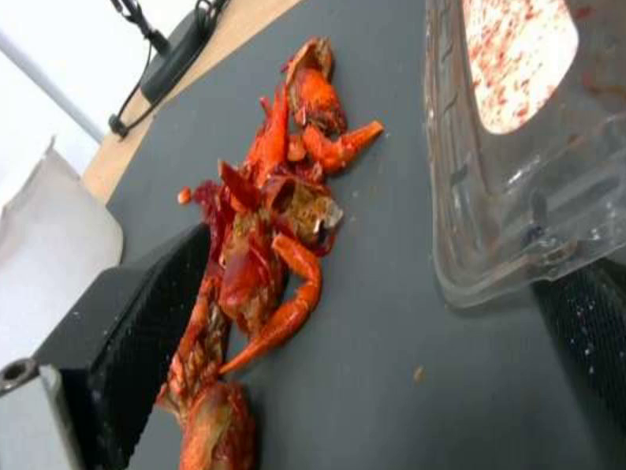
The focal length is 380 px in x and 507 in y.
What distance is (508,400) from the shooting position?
10.6cm

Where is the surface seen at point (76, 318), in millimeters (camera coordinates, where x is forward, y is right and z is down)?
(81, -48, 13)

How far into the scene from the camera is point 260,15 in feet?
1.494

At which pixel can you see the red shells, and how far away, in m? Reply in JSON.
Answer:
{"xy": [269, 249], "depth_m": 0.181}

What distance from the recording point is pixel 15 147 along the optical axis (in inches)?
38.82

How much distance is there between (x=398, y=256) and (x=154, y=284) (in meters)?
0.095

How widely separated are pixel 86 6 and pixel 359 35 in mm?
824

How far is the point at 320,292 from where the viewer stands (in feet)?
0.566

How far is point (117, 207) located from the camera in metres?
0.463

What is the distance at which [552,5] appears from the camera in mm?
126

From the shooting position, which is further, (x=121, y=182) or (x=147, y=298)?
(x=121, y=182)

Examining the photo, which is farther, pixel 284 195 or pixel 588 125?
pixel 284 195

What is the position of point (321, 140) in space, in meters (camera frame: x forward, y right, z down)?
(0.202, 0.005, -0.037)

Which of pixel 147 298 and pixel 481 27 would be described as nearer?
pixel 147 298

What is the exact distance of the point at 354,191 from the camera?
189 millimetres

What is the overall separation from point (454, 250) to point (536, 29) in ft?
0.210

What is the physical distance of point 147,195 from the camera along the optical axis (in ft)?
1.344

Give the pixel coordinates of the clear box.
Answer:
(583, 130)
